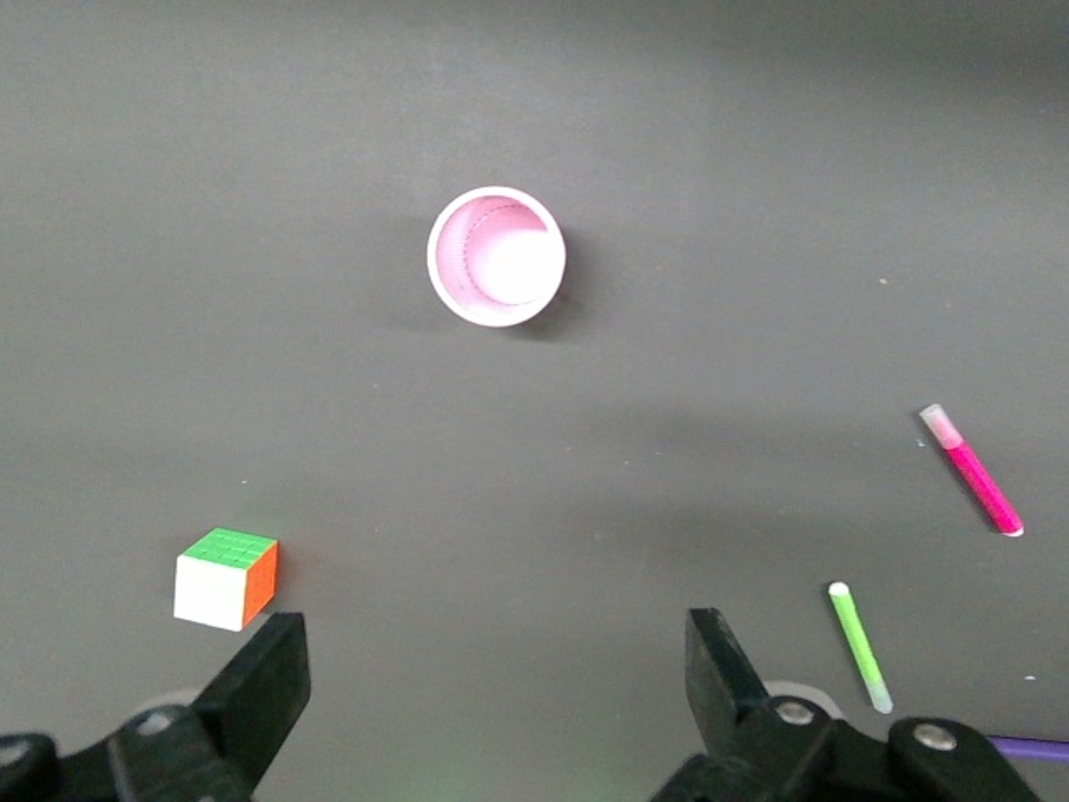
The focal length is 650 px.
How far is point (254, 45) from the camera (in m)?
0.497
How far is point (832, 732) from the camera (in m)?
0.101
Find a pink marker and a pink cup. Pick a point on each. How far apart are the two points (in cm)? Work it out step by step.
Pink marker: pixel (972, 472), depth ≈ 51.1 cm
Pink cup: pixel (495, 254), depth ≈ 50.8 cm
Offset across the image ≈ 41.7 cm
Depth offset = 51.1 - 50.8 = 0.3 cm
Straight-line distance = sqrt(offset across the image^2 + depth offset^2) = sqrt(41.7^2 + 0.3^2) = 41.7 cm
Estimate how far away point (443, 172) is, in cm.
50.6
